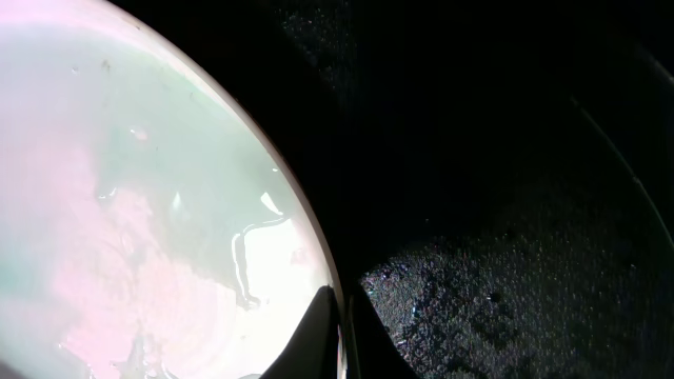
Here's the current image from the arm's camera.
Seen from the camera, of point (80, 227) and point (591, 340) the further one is point (80, 227).
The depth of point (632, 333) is 4 inches.
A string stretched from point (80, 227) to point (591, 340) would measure 7 inches.
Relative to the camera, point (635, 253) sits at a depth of 3 inches.
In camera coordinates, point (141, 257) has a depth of 5 inches.
